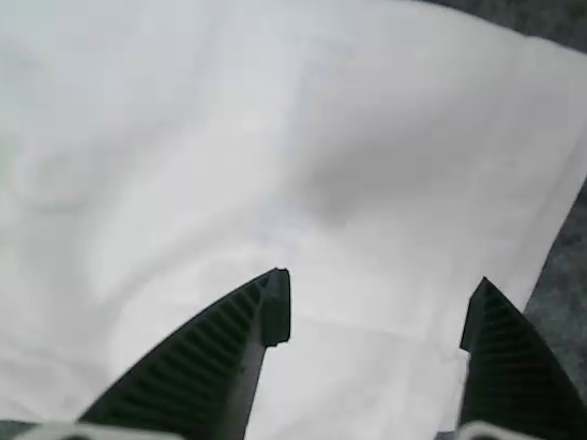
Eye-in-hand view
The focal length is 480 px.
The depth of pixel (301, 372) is 7 in.
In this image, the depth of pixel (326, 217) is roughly 6 in.
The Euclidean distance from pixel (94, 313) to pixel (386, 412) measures 4 in.
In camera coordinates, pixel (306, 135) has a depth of 6 in.
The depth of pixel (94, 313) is 7 in.
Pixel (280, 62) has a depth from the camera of 6 in.
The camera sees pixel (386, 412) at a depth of 7 in.
